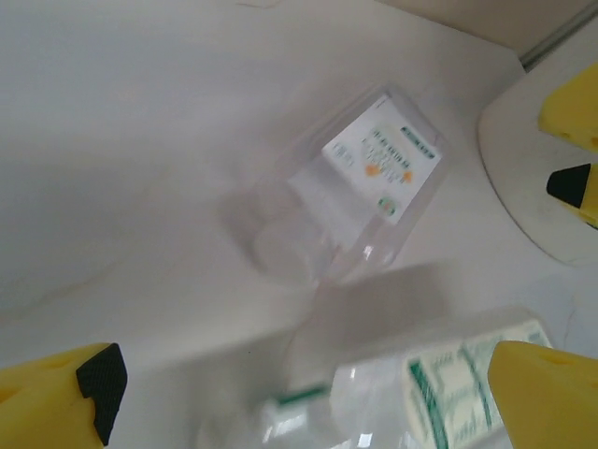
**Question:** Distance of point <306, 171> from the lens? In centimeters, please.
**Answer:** 19.3

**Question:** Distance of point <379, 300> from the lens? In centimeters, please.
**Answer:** 24.7

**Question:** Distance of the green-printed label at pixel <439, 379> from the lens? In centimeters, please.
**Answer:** 16.5

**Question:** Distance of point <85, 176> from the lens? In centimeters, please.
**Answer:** 18.3

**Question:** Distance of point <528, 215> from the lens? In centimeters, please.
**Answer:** 37.0

